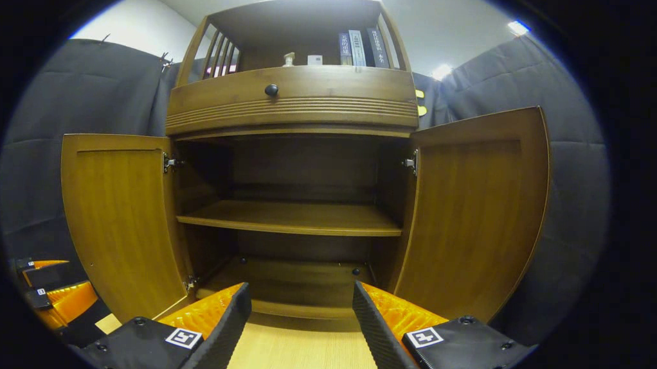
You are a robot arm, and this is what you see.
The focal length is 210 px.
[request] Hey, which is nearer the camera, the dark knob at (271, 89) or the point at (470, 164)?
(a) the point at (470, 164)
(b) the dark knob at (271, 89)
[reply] a
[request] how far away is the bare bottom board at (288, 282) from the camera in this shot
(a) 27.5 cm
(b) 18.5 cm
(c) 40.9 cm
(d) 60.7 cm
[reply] d
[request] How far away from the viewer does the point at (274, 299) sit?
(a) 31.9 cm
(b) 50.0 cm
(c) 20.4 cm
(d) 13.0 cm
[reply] b
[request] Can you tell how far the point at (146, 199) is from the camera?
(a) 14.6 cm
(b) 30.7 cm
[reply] b
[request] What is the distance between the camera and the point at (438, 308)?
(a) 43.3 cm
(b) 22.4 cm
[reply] b
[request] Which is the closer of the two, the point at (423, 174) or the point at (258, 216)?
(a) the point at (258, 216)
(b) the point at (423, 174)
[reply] b
